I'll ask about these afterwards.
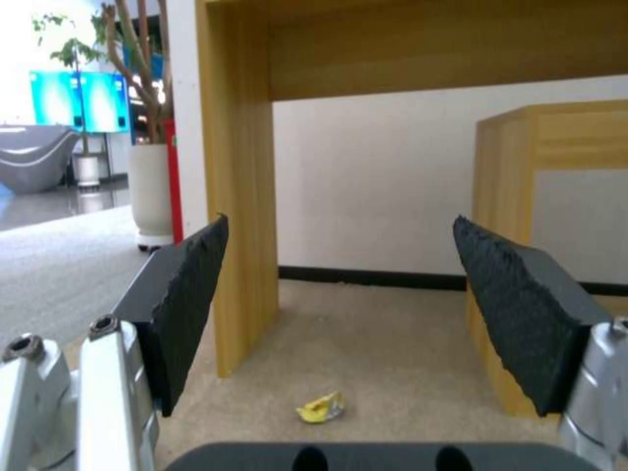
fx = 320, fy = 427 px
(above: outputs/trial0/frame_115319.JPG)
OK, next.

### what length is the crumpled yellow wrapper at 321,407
approximately 11 cm

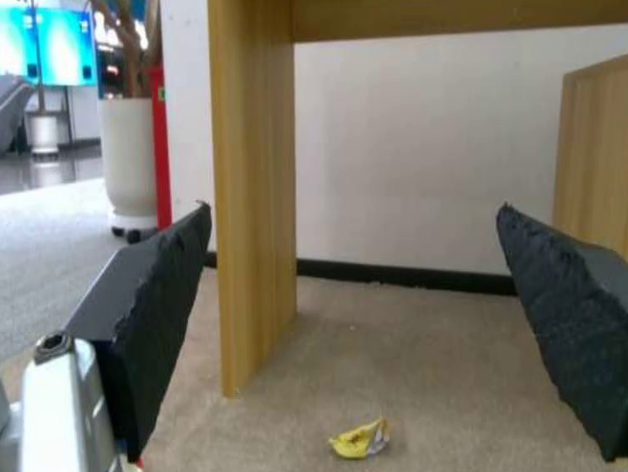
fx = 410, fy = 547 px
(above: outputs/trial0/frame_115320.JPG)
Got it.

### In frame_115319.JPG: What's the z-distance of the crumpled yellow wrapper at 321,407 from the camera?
approximately 74 cm

